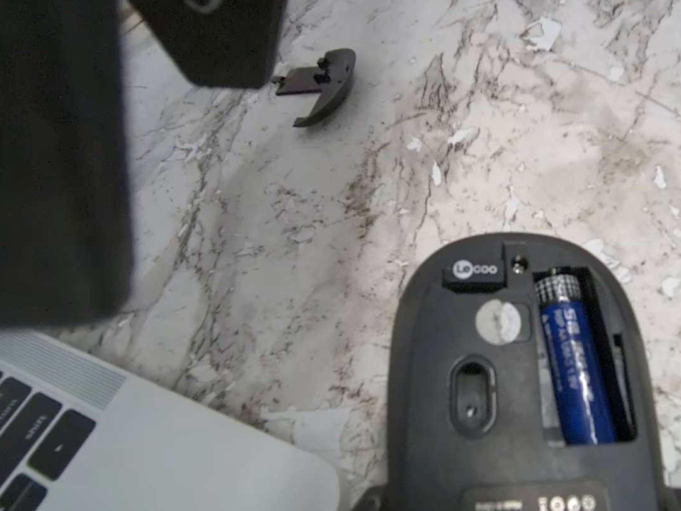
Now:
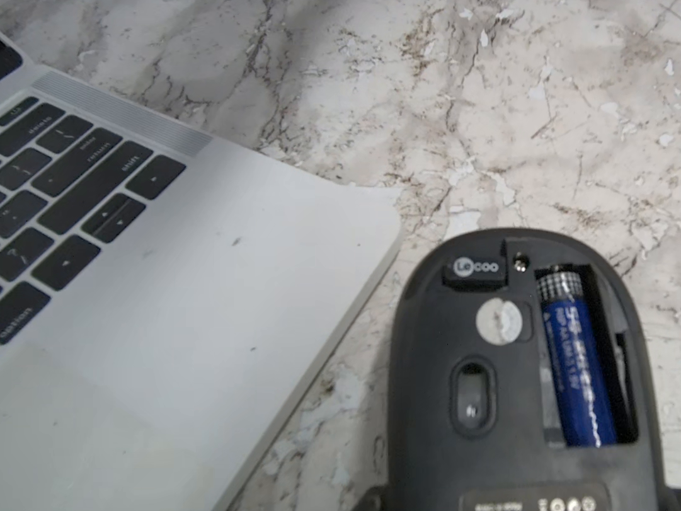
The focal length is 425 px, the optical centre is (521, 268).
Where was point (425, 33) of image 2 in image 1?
[370, 178]
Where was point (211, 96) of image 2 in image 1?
[139, 301]
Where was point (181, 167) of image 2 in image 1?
[90, 426]
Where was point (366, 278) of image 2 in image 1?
out of view
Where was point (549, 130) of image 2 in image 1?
hidden
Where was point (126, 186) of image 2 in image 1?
[28, 463]
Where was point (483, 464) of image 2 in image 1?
moved
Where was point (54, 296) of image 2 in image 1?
out of view
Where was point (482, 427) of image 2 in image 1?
moved
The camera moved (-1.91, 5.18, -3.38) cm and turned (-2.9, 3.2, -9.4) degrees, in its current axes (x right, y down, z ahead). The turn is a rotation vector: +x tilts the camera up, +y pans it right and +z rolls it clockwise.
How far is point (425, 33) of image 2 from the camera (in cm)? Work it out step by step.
Match in image 1: (370, 178)
Lens distortion: small, but non-square pixels can throw off triangulation
Estimated depth ≈ 20.5 cm
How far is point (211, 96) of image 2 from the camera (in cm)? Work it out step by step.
Match in image 1: (139, 301)
Lens distortion: small, but non-square pixels can throw off triangulation
Estimated depth ≈ 19.2 cm
